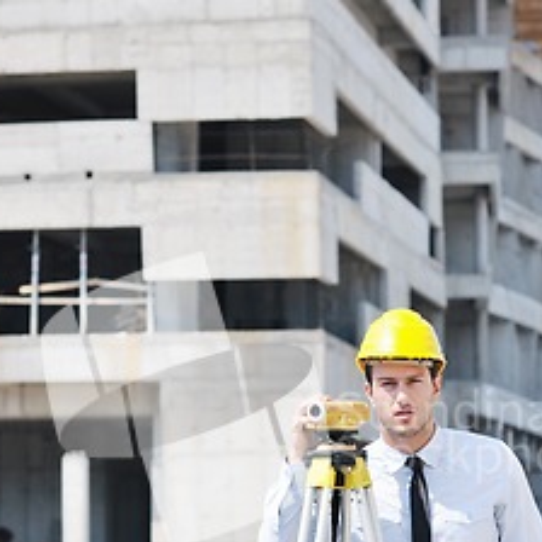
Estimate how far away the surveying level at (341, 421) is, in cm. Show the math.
Edge pixels: (304, 417), (370, 417)
Actual size: about 17.6 cm
Size in the image = 370 - 304 = 66 px
Focal length: about 2150 px
Distance from the camera = focal length * actual size / size in the image = 2150 * 17.6 / 66 = 573.3 cm
